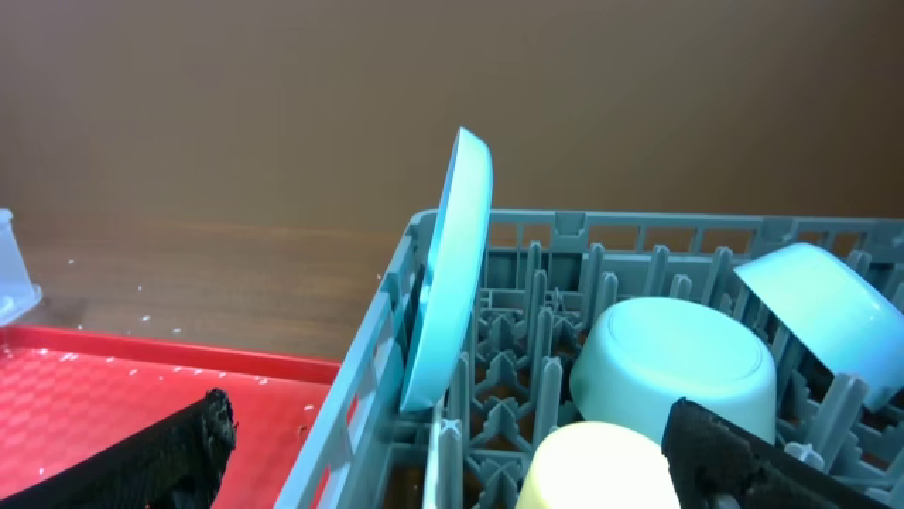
Across and up/down, how far is the pale blue plate located at <462, 217> from where the TCP is pointing? Reply in plain English. Answer: Lining up the fingers on the pale blue plate located at <462, 217> means moving them 0.6 centimetres to the right and 0.2 centimetres up.
Does the bowl located at <845, 323> appear on the left or right relative to the tool tip? Reply in plain English. Answer: In this image, the bowl located at <845, 323> sits on the gripper's right.
how far do the fingers have to go forward to get to the pale blue plate located at <462, 217>
Reply in plain English. Answer: In the gripper's forward direction, the gap from the tips to the pale blue plate located at <462, 217> measures 11.7 centimetres.
What is the forward (approach-axis) distance from the jaw tips to the bowl located at <845, 323>? Reply in plain English. Answer: The remaining forward travel before the fingers are even with the bowl located at <845, 323> is 15.5 centimetres.
